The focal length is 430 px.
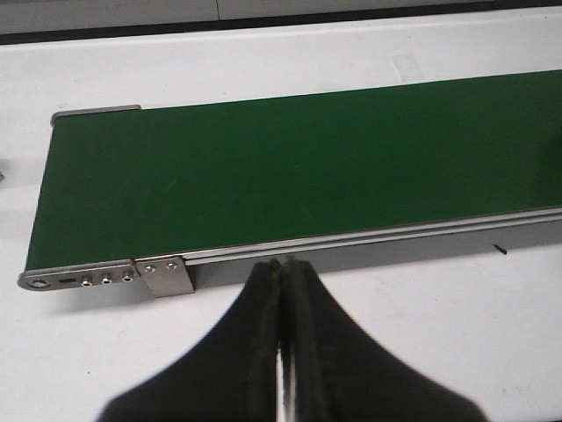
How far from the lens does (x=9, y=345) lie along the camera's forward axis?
347mm

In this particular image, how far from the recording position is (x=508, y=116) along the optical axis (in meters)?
0.390

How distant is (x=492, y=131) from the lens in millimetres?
380

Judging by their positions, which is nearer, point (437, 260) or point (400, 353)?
point (400, 353)

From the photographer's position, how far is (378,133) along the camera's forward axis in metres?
0.380

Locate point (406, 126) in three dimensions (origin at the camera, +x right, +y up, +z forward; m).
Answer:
(0.111, 0.058, 0.385)

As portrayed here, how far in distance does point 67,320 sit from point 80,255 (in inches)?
3.18

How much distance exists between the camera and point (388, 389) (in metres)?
0.064

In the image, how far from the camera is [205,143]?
14.67 inches

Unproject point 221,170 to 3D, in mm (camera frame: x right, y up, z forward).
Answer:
(-50, 17, 357)

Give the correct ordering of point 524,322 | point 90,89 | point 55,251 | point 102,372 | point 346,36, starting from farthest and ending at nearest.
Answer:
point 346,36 → point 90,89 → point 524,322 → point 102,372 → point 55,251

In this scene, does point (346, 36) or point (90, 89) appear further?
point (346, 36)

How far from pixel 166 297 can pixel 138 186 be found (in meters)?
0.098

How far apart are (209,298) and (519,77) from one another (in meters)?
0.356

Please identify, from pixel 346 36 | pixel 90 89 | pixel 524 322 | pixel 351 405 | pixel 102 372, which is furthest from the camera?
pixel 346 36

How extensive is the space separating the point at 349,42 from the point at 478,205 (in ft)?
1.000

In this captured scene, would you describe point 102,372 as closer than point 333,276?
Yes

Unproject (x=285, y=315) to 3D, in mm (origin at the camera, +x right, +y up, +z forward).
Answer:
(1, -31, 107)

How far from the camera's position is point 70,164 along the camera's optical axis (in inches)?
14.14

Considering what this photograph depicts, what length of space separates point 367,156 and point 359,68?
0.679 feet

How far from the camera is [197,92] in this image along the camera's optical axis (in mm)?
503

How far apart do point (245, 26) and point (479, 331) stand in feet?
1.474

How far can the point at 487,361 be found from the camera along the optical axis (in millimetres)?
341
